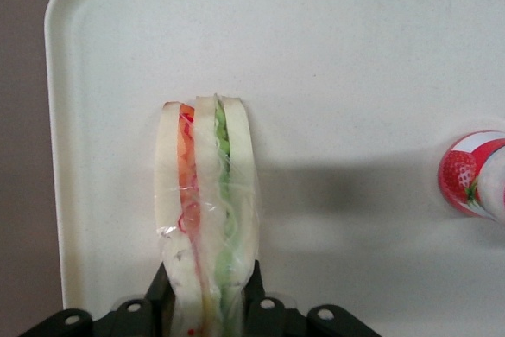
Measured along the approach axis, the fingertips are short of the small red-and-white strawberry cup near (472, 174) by 11 millimetres.
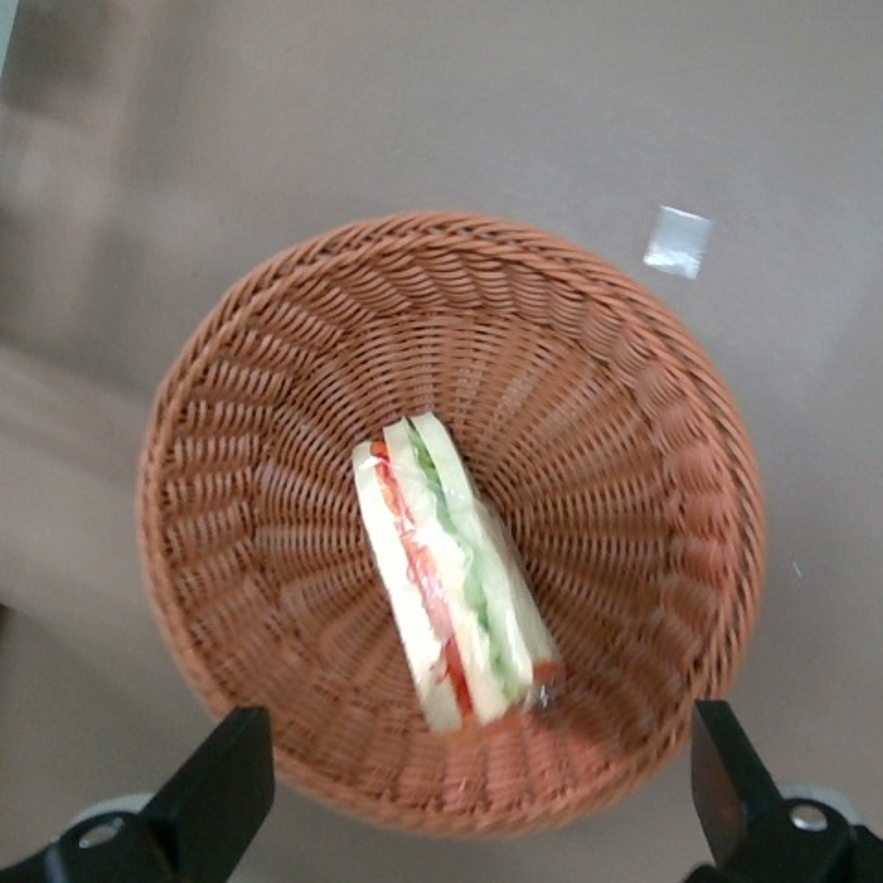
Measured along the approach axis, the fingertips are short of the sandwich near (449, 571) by 133 millimetres.
